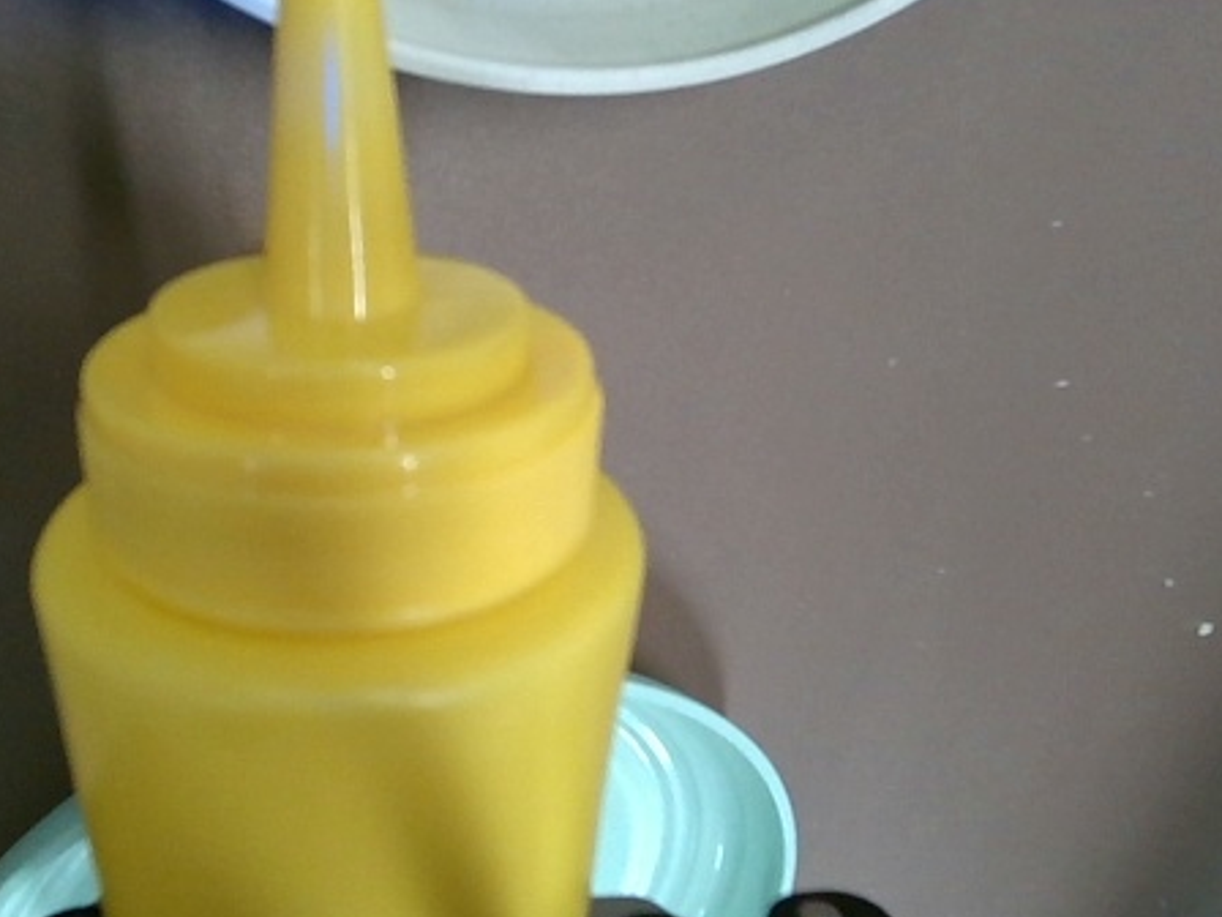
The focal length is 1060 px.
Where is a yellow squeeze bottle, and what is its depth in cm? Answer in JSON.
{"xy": [339, 566], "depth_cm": 7.6}
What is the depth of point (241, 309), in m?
0.083
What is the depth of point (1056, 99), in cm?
19.7
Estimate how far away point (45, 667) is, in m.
0.182
